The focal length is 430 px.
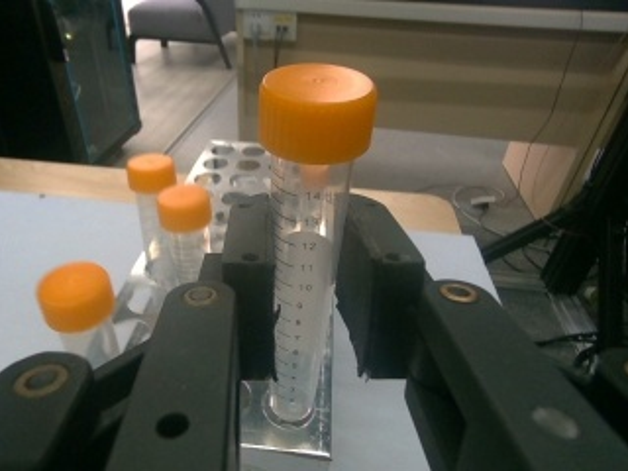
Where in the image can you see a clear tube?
[307,295]

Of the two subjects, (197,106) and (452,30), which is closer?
(452,30)

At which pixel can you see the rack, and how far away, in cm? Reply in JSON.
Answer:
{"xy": [283, 446], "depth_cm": 14.3}

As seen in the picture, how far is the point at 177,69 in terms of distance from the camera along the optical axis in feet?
10.201

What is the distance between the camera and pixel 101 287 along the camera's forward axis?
0.122 m

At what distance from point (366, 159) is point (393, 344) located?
2004 millimetres

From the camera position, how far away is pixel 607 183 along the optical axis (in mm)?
1148

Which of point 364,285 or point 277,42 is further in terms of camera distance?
point 277,42

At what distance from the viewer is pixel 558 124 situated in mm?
1376

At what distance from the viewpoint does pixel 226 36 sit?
341.5 cm

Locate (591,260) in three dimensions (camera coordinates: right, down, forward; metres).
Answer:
(0.790, 0.070, 1.292)

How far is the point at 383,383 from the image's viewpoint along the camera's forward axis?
0.253 meters

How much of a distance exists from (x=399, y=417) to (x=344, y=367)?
4.1cm

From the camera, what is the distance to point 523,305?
4.370 feet

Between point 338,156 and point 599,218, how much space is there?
53.56 inches

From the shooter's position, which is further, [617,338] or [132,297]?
[617,338]

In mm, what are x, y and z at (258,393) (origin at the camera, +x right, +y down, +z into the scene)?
(-21, 59, 157)

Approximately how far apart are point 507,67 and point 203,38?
239.8 cm

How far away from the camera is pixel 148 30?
2949 millimetres
